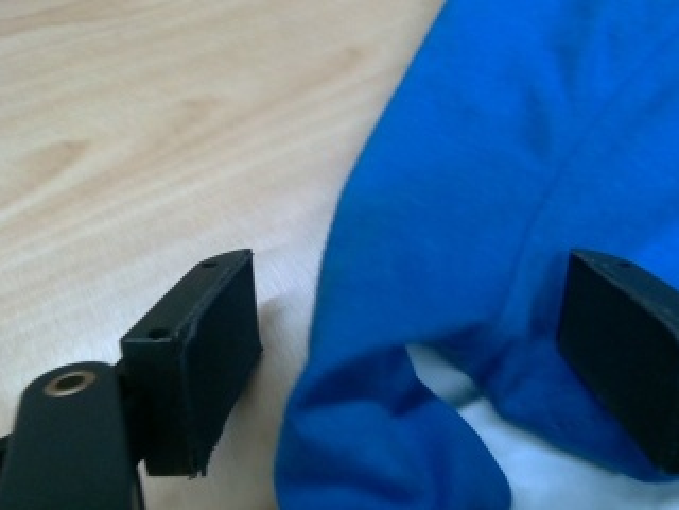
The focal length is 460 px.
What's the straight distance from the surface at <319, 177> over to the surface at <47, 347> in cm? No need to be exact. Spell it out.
eight centimetres
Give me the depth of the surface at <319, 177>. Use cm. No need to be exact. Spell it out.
twelve centimetres
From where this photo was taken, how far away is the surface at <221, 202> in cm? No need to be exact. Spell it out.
twelve centimetres
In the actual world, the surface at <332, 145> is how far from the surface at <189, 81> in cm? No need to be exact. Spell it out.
five centimetres
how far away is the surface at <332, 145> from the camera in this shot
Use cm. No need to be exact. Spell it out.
thirteen centimetres
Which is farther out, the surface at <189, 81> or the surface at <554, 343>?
the surface at <189, 81>
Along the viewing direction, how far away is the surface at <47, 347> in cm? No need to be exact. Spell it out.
eleven centimetres
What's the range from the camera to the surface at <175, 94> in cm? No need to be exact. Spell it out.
fourteen centimetres
